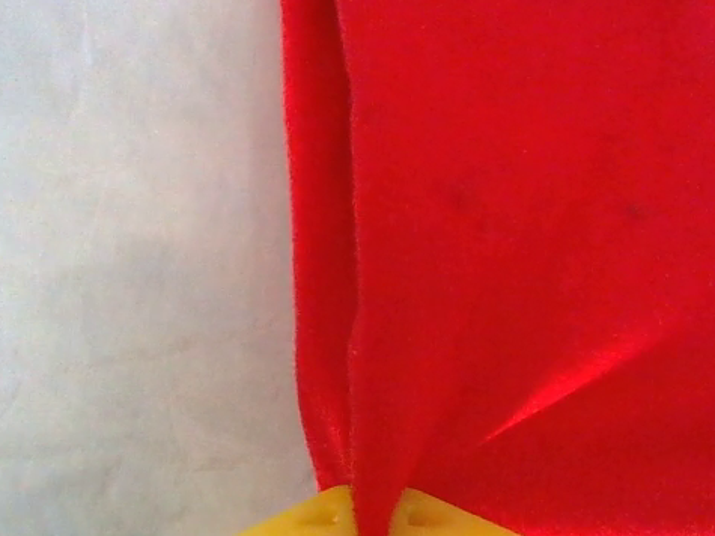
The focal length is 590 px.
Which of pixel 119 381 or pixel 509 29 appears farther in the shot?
pixel 509 29

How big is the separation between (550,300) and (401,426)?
0.139 ft

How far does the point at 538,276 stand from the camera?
12.1 centimetres

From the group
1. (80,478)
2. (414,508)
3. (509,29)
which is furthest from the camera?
(509,29)

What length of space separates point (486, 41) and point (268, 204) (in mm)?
56

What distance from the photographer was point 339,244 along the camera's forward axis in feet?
0.37

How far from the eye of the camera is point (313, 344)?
0.11 meters

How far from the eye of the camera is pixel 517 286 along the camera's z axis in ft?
0.39

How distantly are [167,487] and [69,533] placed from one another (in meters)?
0.02

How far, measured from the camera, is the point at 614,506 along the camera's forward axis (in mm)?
118

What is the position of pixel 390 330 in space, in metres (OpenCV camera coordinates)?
(0.006, 0.012, 0.110)

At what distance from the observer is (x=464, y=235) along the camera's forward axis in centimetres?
11.8

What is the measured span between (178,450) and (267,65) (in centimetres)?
7.5

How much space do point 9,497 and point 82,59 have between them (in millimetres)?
76

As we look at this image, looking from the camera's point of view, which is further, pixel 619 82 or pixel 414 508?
pixel 619 82

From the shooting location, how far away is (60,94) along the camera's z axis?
0.10 metres

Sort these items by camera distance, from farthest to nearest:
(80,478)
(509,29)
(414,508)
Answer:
(509,29), (80,478), (414,508)

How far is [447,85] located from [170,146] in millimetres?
56

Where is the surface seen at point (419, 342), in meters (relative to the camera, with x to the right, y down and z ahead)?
(0.012, 0.014, 0.112)

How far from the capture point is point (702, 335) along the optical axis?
130 millimetres

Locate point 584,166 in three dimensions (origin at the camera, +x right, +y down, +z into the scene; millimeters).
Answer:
(49, -22, 126)

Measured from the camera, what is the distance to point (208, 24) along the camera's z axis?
0.11 metres
